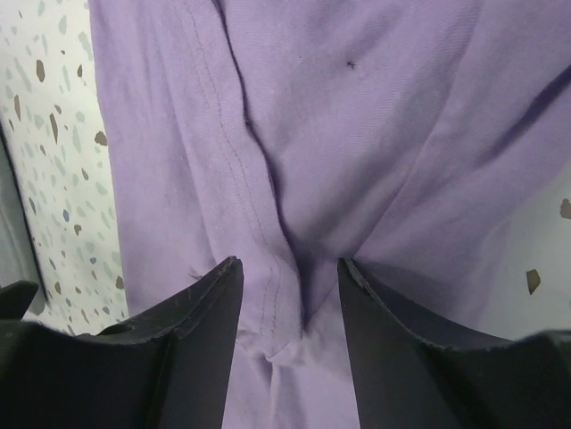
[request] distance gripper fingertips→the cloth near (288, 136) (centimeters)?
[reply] 5.2
